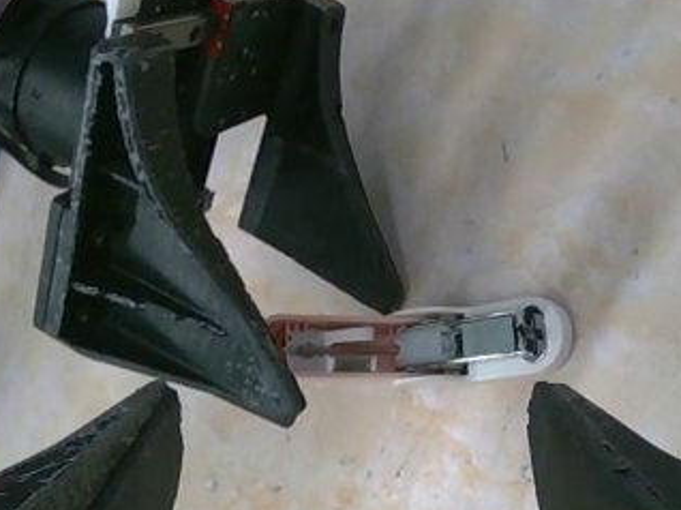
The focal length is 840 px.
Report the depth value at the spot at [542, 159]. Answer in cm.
30.6 cm
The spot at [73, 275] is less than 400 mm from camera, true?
Yes
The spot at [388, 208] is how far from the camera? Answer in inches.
13.8 in
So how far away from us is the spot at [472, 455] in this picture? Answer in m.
0.305 m
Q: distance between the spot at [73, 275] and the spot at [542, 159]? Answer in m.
0.167 m
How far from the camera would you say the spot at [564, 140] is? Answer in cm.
30.2 cm
